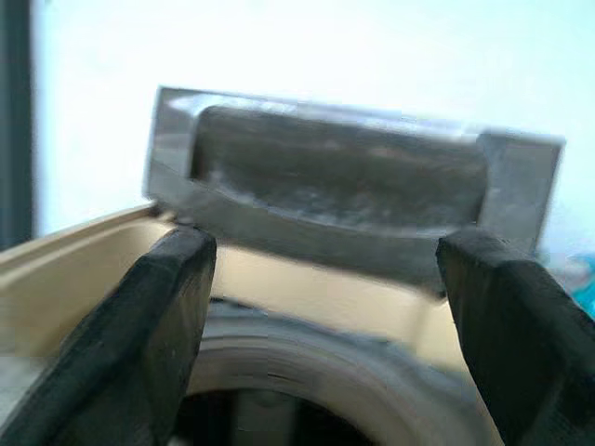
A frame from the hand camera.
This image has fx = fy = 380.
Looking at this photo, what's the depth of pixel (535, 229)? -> 0.366 m.
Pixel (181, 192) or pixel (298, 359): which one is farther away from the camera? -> Pixel (181, 192).
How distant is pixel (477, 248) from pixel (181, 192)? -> 0.421 m.
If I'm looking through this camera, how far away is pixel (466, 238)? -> 0.090 m.
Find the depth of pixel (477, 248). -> 0.082 m.
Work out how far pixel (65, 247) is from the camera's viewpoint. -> 0.356 m.
